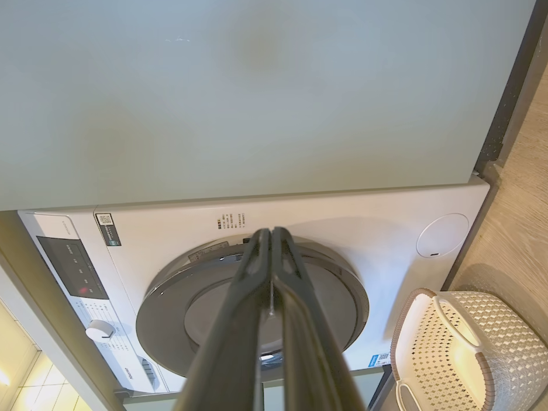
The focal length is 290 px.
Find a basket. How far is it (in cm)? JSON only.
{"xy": [453, 332], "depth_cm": 43.8}
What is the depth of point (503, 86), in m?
0.41
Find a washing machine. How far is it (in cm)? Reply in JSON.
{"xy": [141, 259], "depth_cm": 48.1}
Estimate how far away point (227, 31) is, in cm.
33.2
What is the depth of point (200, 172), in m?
0.42
